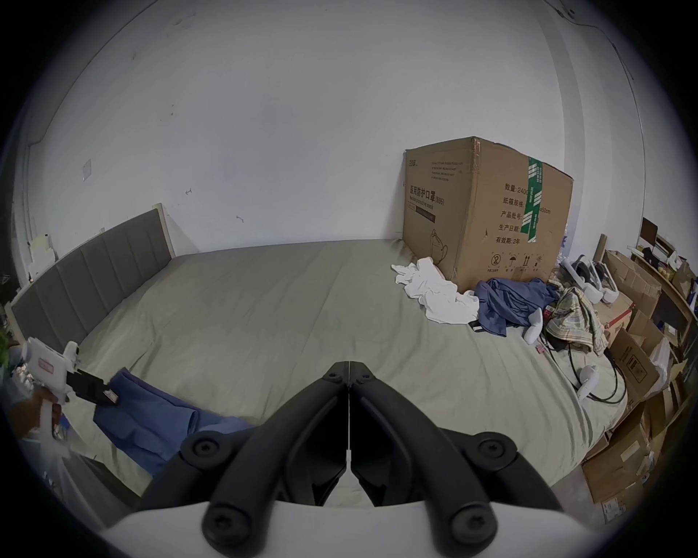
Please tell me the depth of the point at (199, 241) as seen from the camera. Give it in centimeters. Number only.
108.7
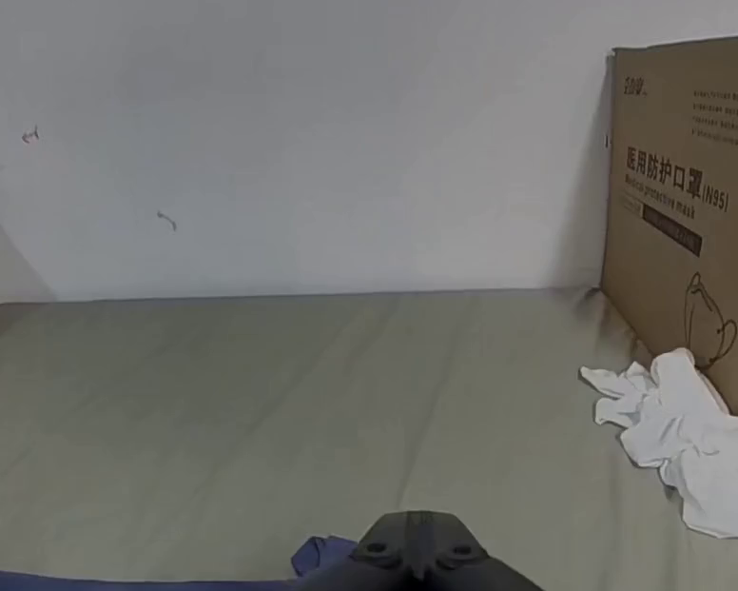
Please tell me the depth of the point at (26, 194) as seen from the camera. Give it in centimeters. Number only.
112.1
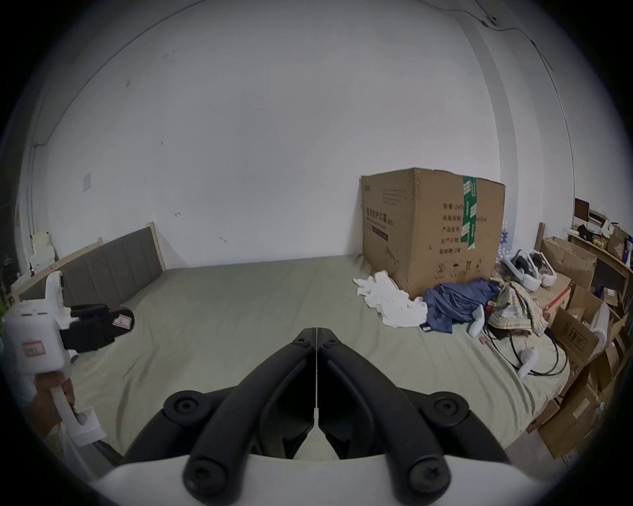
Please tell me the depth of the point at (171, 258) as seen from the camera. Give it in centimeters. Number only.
117.0
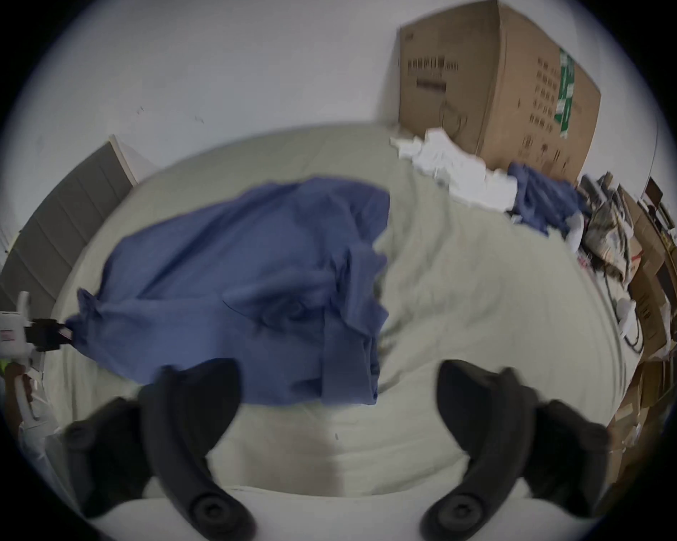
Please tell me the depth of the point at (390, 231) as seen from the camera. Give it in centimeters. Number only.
27.6
